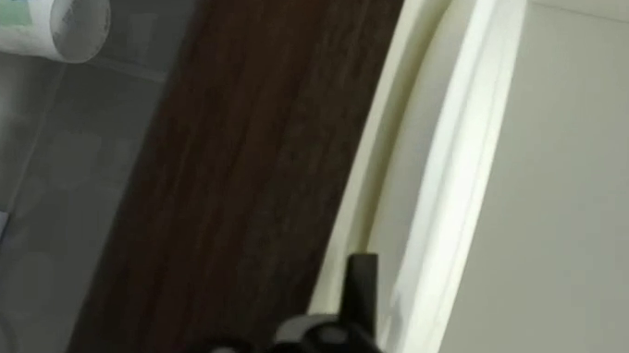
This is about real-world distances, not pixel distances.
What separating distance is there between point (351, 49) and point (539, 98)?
337mm

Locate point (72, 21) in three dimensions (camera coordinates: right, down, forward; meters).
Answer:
(-0.160, -0.102, 0.480)

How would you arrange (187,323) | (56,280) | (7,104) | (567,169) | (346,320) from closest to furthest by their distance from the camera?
(346,320) < (187,323) < (567,169) < (56,280) < (7,104)

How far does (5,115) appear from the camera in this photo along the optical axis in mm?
605

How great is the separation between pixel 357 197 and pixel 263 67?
0.043 m

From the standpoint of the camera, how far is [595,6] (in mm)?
472

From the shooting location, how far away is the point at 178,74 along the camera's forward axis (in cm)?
19.0

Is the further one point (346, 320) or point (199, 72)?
point (199, 72)

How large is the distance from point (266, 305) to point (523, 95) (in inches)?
14.44

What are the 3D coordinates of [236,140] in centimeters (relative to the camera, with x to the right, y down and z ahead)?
(-2.0, -0.9, 18.1)

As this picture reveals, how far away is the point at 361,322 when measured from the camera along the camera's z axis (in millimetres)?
129

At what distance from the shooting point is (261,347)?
166 mm

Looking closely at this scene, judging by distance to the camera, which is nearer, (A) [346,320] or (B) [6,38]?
(A) [346,320]

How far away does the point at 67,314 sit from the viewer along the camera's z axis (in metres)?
0.546

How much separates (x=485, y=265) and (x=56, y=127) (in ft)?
1.214

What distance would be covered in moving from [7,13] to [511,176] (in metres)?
0.349

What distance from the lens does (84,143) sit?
22.93 inches

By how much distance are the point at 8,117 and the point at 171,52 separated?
149mm

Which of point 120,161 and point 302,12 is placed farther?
point 120,161

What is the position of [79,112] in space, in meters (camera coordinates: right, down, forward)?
(-0.193, -0.052, 0.591)

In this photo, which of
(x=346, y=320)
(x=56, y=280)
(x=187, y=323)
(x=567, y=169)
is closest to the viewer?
(x=346, y=320)

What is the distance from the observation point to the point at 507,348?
1.452ft

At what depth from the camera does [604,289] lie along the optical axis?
435 millimetres
